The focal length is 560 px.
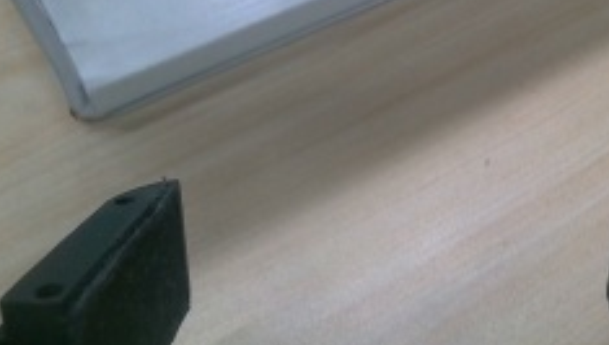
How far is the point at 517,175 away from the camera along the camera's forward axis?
5.94 inches

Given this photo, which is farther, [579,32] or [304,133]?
[579,32]

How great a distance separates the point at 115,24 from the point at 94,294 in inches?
4.54

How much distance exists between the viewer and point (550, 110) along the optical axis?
163 millimetres

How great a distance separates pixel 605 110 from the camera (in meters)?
0.163

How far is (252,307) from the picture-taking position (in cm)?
13.3

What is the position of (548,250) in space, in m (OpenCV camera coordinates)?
(0.062, 0.020, 0.138)

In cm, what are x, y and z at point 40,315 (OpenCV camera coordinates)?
(-3.0, 1.6, 6.6)

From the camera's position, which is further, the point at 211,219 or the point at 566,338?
the point at 211,219

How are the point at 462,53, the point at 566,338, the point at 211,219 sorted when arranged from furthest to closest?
the point at 462,53 → the point at 211,219 → the point at 566,338

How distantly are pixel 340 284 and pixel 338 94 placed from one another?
60mm

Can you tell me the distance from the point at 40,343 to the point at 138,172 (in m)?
0.092

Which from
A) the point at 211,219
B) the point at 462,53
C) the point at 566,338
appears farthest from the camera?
the point at 462,53

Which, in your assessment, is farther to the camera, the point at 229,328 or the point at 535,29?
the point at 535,29

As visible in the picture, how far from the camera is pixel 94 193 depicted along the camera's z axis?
152mm

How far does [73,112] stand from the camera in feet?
0.543

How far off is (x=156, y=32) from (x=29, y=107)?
0.043 metres

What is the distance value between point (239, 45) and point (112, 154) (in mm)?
47

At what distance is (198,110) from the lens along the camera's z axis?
0.165 meters

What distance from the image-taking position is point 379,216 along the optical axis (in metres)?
0.145

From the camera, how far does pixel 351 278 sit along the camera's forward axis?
5.36 inches

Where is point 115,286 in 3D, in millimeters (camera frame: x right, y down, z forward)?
(-24, 15, 75)
